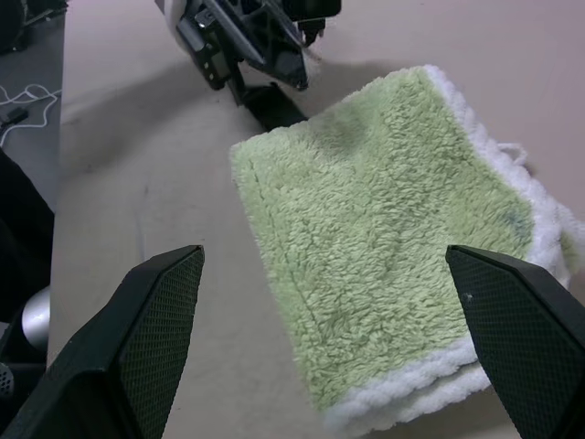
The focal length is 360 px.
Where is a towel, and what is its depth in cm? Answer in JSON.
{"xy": [358, 194], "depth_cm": 17.3}
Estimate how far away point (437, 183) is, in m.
0.164
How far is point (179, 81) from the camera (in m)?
0.302
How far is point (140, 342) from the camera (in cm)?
6.2
